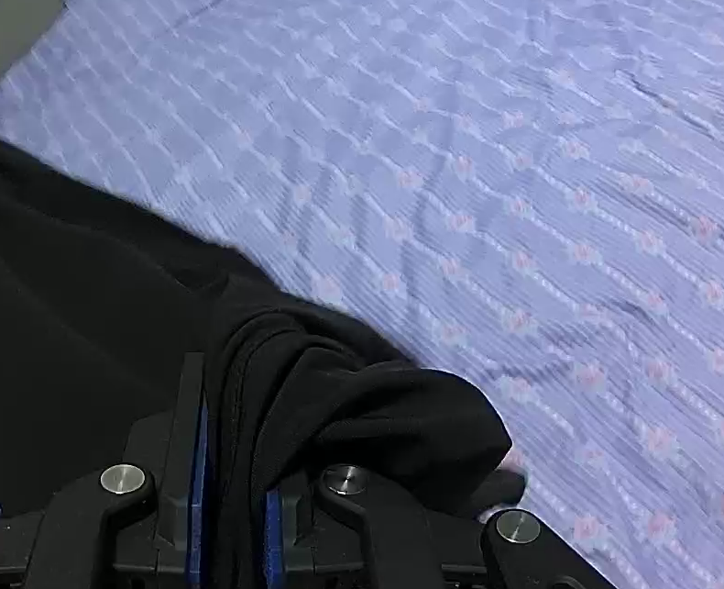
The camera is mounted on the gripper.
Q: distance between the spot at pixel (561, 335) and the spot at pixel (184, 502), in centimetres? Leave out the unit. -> 45.7
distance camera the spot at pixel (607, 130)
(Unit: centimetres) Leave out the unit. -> 59.5
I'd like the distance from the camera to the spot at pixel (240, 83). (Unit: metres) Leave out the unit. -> 0.857
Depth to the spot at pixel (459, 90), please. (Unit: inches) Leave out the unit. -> 27.5
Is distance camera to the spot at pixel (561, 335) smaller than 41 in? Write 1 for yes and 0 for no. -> 1
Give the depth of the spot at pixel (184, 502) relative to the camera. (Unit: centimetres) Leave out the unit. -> 7.5
